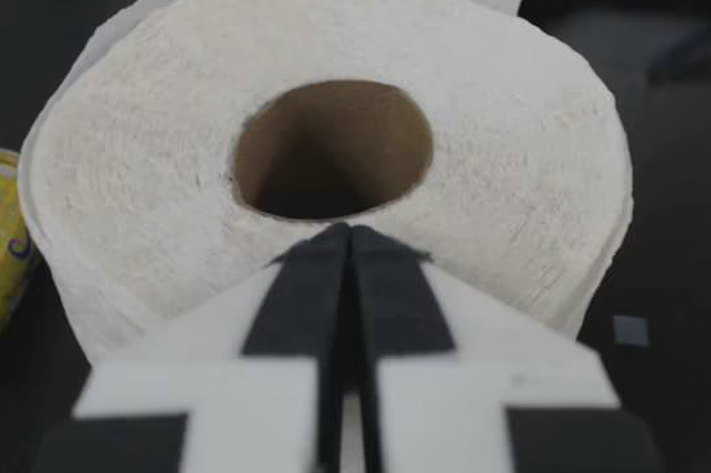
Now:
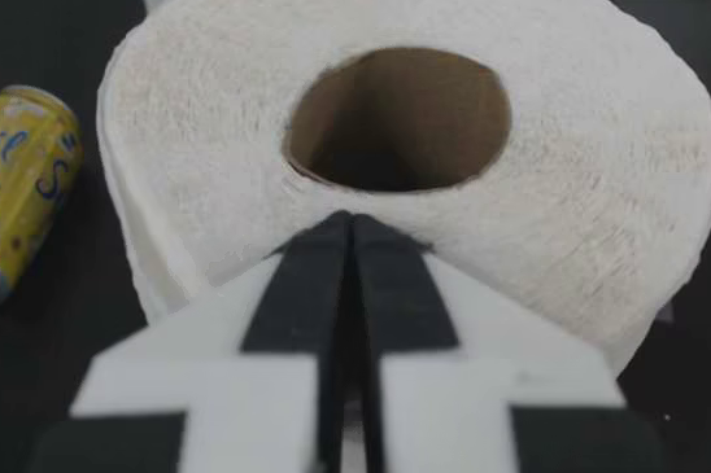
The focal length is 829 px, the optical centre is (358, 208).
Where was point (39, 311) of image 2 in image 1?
[17, 372]
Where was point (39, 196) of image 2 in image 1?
[12, 257]
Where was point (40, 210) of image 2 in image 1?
[14, 271]
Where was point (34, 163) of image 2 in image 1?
[6, 225]
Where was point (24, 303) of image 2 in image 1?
[1, 365]
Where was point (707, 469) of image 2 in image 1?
out of view
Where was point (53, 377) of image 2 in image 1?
[33, 437]
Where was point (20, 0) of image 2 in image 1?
out of view
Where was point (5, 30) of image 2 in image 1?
out of view
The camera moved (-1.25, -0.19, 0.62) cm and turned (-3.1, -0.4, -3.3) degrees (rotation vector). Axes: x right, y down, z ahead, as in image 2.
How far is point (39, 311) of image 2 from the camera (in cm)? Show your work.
Same point in image 1: (17, 372)
Lens distortion: small
With the camera's turn undone = (17, 372) rotated by (3.1, 0.4, 3.3) degrees = (19, 306)
Parallax in x = 19 - 39 = -20 px
Pixels from centre = 19 - 358 = -339 px
Depth = (focal length * move right - pixels from centre * move ahead) / parallax = (829 * (-1.25) - (-339) * 0.62) / (-20) = (-1036.25 - (-210.18)) / (-20) = -826.07 / (-20) = 41.3 cm
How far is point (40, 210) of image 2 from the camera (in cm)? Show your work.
Same point in image 1: (14, 271)
Lens distortion: small
With the camera's turn undone = (14, 271) rotated by (3.1, 0.4, 3.3) degrees = (20, 206)
Parallax in x = 20 - 40 = -20 px
Pixels from centre = 20 - 358 = -338 px
Depth = (focal length * move right - pixels from centre * move ahead) / parallax = (829 * (-1.25) - (-338) * 0.62) / (-20) = (-1036.25 - (-209.56)) / (-20) = -826.69 / (-20) = 41.3 cm
